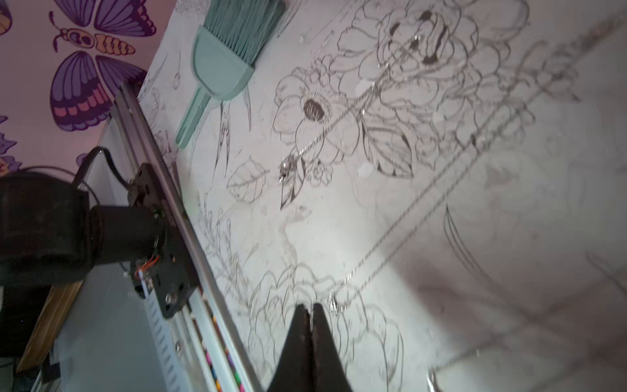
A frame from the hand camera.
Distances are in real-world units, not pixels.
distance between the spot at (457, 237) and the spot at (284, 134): 5.8 inches.
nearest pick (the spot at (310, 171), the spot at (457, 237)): The spot at (457, 237).
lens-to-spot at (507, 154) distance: 4.5 inches.
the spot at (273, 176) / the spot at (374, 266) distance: 4.3 inches.
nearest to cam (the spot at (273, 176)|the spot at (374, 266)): The spot at (374, 266).
